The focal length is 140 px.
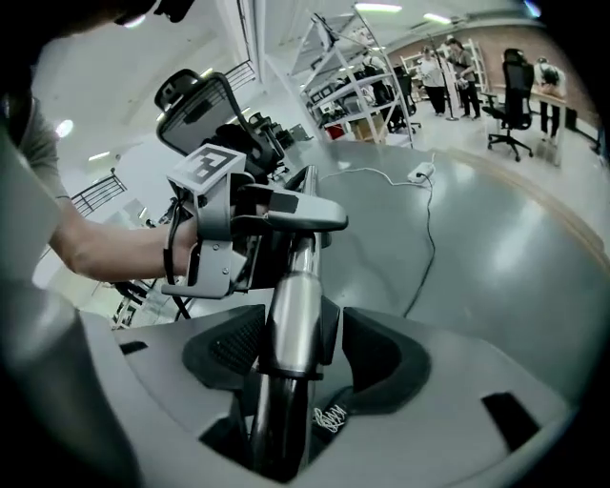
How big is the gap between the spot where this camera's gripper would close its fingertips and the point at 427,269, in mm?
597

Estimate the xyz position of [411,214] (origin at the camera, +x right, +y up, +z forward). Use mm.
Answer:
(567, 120, 631)

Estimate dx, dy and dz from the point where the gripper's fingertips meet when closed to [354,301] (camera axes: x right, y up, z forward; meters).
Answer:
(0.219, -0.200, 0.423)

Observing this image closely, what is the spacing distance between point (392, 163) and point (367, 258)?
0.93 m

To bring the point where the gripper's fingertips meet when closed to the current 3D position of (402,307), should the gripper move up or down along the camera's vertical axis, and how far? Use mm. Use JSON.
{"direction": "down", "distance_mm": 191}

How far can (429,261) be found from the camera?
0.46m

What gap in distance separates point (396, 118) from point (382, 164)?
2.29 m

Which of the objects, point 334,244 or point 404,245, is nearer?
point 404,245

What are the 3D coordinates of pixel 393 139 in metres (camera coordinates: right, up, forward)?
(1.289, 1.382, 1.580)

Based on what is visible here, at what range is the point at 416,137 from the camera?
1.67 metres

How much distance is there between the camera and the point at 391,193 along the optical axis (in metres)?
0.80

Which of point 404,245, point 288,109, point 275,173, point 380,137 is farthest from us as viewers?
point 288,109

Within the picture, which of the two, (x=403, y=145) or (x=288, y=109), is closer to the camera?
(x=403, y=145)

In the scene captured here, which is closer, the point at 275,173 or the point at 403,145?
the point at 403,145

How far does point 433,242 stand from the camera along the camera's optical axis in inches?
18.93

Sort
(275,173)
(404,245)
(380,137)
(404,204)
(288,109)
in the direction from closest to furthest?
(404,245) → (404,204) → (380,137) → (275,173) → (288,109)

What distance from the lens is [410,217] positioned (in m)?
0.62

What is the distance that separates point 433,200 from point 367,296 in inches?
24.74

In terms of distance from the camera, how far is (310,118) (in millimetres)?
2678

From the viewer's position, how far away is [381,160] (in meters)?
1.11

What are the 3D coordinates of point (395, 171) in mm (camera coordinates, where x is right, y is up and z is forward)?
(714, 511, 923)

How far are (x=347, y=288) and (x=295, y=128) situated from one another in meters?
7.22

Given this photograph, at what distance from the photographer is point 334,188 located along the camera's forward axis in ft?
3.93

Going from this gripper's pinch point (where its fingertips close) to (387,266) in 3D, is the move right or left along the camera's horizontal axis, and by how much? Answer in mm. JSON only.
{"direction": "right", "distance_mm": 371}

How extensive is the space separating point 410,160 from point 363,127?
123.8 centimetres

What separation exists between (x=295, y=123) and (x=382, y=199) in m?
6.93

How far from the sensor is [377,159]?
1160mm
